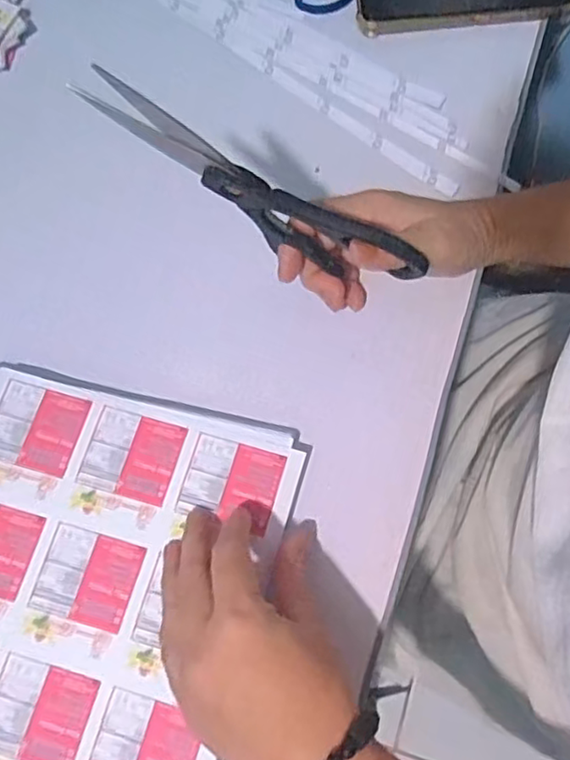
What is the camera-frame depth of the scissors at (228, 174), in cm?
33.8
